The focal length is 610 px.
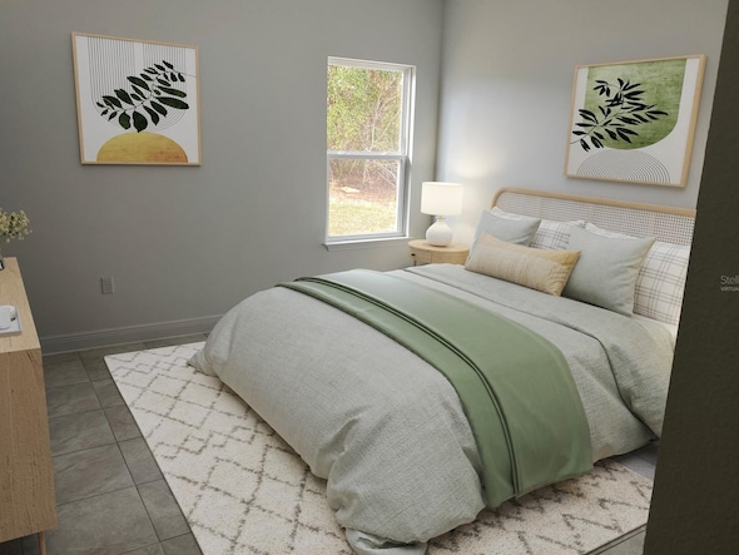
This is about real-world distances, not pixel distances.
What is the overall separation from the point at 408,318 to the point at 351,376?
0.50 meters

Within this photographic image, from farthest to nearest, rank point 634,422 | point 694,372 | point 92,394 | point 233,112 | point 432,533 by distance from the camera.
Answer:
point 233,112
point 92,394
point 634,422
point 432,533
point 694,372

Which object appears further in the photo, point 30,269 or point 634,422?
point 30,269

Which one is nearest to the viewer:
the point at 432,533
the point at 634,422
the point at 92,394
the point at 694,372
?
the point at 694,372

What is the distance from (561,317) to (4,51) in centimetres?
348

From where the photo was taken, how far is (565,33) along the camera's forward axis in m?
4.17

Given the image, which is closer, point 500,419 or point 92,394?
point 500,419

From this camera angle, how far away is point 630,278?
3.25m

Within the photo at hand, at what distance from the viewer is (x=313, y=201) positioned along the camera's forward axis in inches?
190

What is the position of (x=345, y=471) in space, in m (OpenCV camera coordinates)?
(-0.09, 0.74, 2.33)

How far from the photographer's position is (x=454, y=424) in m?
2.31

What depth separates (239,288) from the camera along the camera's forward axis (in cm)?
467

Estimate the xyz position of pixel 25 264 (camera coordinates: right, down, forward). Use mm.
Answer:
(-2174, -79, 3858)

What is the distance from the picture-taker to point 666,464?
594mm

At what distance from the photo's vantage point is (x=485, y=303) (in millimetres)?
3320

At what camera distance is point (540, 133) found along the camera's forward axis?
14.4 ft

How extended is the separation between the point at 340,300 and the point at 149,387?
1.28m

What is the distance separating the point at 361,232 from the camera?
525cm

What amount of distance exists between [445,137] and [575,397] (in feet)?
10.4

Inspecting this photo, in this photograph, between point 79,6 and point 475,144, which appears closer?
point 79,6

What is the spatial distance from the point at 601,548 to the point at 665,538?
6.32ft

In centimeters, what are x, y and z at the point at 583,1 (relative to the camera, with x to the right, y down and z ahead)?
(140, -181, 404)

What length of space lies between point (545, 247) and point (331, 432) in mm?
2066
